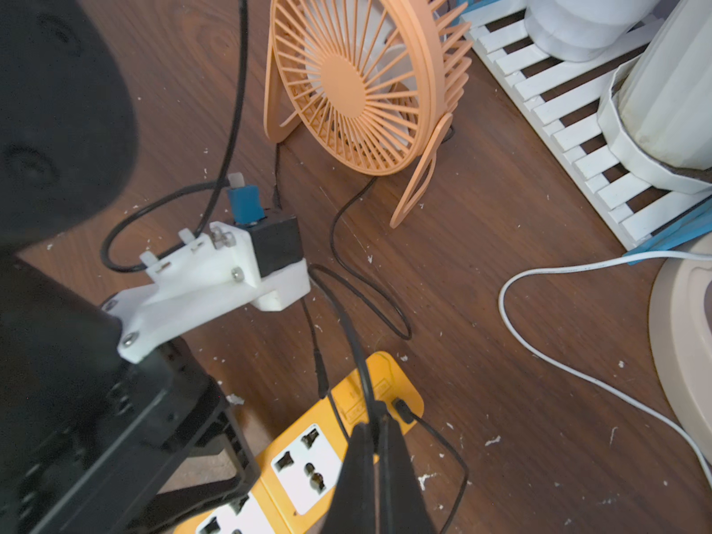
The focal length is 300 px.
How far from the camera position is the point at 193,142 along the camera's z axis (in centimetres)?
28.3

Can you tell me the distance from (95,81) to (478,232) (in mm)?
255

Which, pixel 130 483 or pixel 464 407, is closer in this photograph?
pixel 130 483

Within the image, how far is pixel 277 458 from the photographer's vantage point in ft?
0.57

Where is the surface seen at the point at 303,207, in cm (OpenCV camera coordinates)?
(-4.5, -4.9, 26.4)

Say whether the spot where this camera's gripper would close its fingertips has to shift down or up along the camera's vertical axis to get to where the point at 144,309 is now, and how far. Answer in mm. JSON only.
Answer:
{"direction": "up", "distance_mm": 35}

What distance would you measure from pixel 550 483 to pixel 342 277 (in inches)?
7.96

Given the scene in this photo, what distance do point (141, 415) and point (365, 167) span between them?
0.661ft

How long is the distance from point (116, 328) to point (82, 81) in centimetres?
8.5

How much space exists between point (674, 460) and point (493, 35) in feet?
1.24

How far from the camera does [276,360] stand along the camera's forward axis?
0.740ft

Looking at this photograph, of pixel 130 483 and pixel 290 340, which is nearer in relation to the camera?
pixel 130 483

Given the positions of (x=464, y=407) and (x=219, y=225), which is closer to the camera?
(x=219, y=225)

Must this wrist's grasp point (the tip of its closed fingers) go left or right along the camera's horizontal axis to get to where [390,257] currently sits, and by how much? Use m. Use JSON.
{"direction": "right", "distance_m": 0.027}

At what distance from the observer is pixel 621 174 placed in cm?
26.9

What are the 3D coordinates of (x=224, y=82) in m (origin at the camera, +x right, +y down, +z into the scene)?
(-0.132, -0.173, 0.305)

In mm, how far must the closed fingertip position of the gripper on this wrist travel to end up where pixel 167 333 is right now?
84

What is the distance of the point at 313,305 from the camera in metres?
0.24

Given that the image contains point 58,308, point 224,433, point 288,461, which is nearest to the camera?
point 58,308

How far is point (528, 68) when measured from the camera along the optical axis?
0.989ft

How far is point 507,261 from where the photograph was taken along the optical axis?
0.829 feet

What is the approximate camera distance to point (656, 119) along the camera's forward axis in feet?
0.77

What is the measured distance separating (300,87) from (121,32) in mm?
254

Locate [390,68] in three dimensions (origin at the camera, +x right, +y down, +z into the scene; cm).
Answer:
(2.1, -10.9, 17.7)

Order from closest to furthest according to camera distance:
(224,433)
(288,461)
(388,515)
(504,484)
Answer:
(388,515) → (224,433) → (288,461) → (504,484)

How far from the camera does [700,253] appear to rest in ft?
0.78

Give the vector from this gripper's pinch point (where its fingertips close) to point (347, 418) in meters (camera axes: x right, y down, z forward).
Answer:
(-0.008, 0.036, 0.088)
